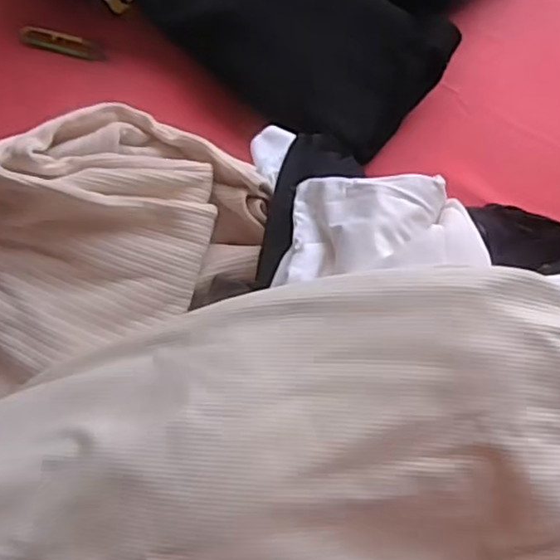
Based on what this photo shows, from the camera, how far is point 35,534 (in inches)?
20.58

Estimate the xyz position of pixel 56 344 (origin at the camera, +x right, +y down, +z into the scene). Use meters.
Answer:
(-0.215, 0.062, 0.669)

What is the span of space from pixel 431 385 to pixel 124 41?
0.62 meters

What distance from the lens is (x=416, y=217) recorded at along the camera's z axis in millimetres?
547

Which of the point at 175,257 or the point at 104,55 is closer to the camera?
the point at 175,257

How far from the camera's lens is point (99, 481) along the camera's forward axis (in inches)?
20.15

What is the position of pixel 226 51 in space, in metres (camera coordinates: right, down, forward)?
(-0.062, -0.279, 0.800)

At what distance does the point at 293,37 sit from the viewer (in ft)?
2.53

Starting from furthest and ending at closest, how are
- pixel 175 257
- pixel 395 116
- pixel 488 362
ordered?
pixel 395 116 > pixel 175 257 > pixel 488 362

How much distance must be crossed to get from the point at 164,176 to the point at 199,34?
0.24 metres

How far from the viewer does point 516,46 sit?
75.3 cm

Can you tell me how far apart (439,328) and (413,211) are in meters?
0.13

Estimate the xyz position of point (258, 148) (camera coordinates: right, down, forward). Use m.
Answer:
(-0.021, -0.145, 0.717)

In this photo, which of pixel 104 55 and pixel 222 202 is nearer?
pixel 222 202

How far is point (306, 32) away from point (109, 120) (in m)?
0.25

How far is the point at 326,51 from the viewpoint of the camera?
75.8 cm

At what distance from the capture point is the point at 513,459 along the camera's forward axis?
0.44m

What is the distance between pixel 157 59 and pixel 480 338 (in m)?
0.58

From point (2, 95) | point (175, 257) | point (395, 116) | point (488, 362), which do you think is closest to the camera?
point (488, 362)

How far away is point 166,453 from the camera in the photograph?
1.639ft

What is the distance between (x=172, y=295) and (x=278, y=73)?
308 millimetres

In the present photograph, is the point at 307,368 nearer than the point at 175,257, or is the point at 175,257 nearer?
the point at 307,368

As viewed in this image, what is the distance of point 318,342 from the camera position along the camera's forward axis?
49.1 centimetres
